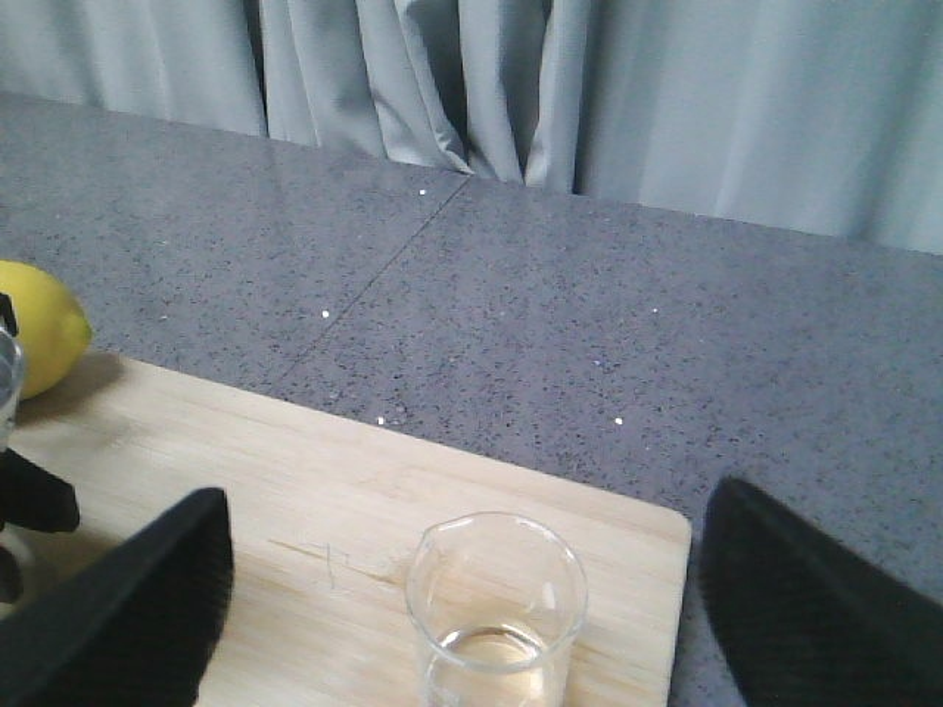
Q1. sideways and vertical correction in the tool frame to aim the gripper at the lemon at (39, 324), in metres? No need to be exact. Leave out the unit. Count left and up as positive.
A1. 0.19, -0.03

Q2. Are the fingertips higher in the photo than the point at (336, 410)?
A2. no

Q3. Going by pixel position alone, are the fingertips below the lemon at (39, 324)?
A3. yes

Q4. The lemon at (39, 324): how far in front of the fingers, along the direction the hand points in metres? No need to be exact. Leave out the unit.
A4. 0.20

